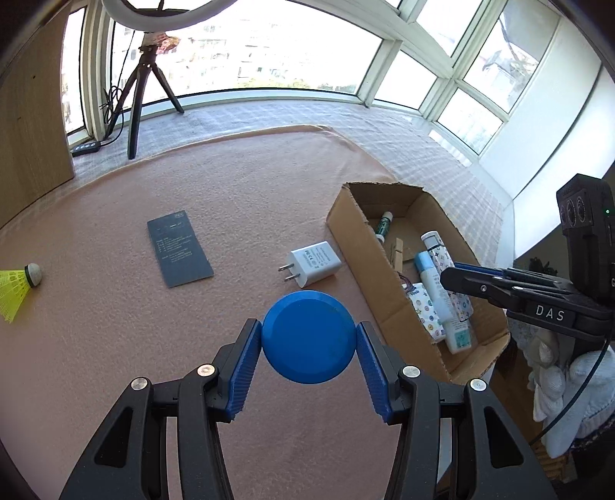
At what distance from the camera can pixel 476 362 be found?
8.64 inches

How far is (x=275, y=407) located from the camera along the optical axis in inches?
6.78

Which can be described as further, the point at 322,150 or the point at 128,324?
the point at 322,150

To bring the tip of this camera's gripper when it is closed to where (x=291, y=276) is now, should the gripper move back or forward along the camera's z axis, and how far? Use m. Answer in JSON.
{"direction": "forward", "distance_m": 0.103}

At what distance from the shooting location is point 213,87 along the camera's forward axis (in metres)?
0.433

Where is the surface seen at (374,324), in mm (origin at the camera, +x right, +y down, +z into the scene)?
(71, 67, 246)

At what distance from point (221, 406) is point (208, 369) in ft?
0.052

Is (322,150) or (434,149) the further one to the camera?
(434,149)

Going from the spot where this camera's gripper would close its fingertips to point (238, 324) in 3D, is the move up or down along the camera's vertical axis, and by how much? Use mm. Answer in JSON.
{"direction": "down", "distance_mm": 21}

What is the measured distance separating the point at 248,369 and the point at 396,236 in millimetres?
297

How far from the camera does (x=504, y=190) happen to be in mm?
1010

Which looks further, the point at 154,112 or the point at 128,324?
the point at 154,112

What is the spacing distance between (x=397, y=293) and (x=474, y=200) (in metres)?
0.646

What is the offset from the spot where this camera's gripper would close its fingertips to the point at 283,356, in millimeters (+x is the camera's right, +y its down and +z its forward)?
(-11, 9, -27)

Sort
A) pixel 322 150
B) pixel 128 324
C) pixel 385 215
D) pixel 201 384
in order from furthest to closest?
pixel 322 150
pixel 385 215
pixel 128 324
pixel 201 384

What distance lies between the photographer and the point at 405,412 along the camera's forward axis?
0.062 m

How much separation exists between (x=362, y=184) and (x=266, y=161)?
0.545 feet

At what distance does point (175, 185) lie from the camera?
0.269 metres

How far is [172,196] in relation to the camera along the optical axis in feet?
0.850

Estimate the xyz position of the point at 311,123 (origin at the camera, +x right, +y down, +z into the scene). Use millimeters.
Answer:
(7, -339, 506)

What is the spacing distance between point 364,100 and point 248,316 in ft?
3.062

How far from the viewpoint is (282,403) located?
6.91 inches

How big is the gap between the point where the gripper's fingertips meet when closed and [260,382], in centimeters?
9.3

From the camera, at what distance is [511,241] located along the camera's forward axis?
57.5 cm

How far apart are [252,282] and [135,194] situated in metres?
0.205

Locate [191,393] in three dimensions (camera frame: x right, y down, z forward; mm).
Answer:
(-38, 43, 62)

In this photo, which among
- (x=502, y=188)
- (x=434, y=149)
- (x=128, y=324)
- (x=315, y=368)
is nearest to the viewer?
(x=315, y=368)
